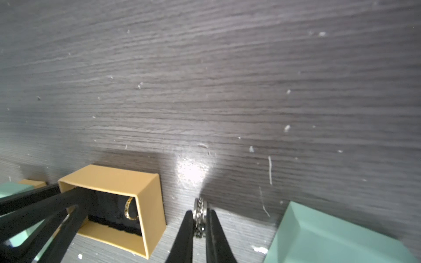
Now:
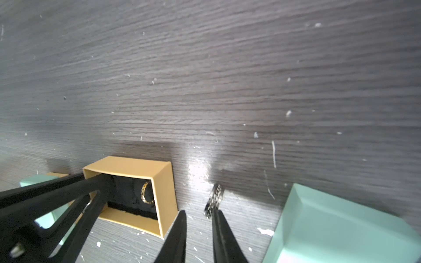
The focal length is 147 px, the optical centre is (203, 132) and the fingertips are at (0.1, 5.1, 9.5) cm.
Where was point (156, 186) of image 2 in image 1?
[141, 203]
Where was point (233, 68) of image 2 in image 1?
[228, 76]
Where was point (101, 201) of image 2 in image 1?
[80, 216]
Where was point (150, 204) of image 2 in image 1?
[135, 220]
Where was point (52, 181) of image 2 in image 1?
[24, 194]
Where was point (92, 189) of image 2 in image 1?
[69, 204]
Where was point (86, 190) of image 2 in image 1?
[62, 206]
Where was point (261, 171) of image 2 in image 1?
[256, 187]
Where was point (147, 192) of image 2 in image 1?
[131, 207]
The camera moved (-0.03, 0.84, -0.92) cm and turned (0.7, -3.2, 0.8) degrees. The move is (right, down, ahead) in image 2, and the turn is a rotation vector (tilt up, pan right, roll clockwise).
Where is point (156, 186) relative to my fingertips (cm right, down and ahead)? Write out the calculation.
Same point in image 1: (141, 203)
Lens distortion: small
Without the rotation = (141, 203) rotated by (-0.7, 3.2, -0.8) degrees = (151, 204)
Disparity in y = 204 - 186 = 18 px
Pixels from centre = 204 - 132 = 72 px
Depth = (focal length · move down - pixels from centre · move ahead) / disparity = (147 · 0.84 - 72 · (-0.92)) / 18 = (123.48 - (-66.24)) / 18 = 189.72 / 18 = 10.5 cm
Right of the camera ≈ -3.4 cm
Down from the camera ≈ 3.6 cm
From the fingertips = (right, down, depth) - fingertips = (-3.4, 3.6, 10.5) - (0.1, 5.1, 9.5) = (-3.5, -1.5, 1.0) cm
Between the fingers? no
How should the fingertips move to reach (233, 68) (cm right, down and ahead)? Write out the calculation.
Same point in image 1: (228, 76)
Lens distortion: small
Without the rotation = (228, 76) rotated by (-0.7, 3.2, -0.8) degrees = (236, 77)
Disparity in y = 77 - 68 = 9 px, too small to triangulate
Depth by eye ≈ 9.0 cm
Right of the camera ≈ 1.8 cm
Down from the camera ≈ -3.7 cm
From the fingertips = (right, down, depth) - fingertips = (1.8, -3.7, 9.0) - (0.1, 5.1, 9.5) = (1.7, -8.8, -0.5) cm
Between the fingers? no
